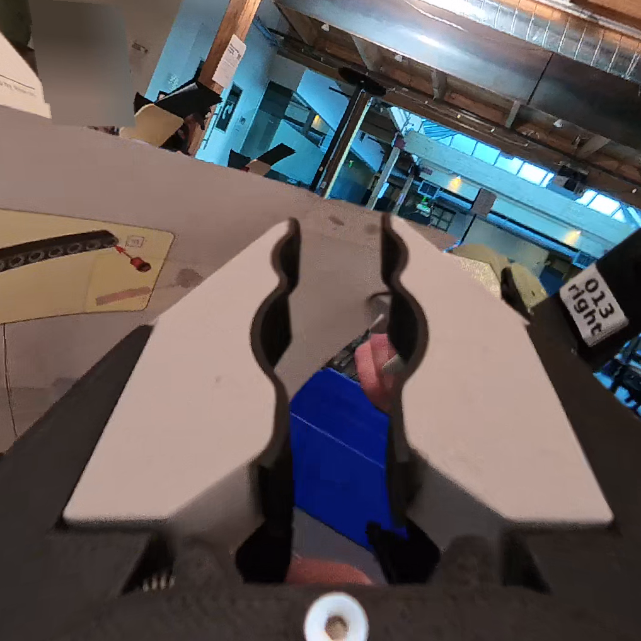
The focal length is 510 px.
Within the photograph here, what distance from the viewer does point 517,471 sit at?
0.069 metres

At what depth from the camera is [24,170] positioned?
0.113 meters

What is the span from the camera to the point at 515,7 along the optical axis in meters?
3.353

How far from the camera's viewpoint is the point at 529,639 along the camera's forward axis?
0.166 ft

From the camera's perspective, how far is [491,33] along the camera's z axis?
390.9 cm

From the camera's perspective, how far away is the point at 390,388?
0.934 ft

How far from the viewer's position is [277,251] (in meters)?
0.116

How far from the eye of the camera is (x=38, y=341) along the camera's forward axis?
0.140 metres
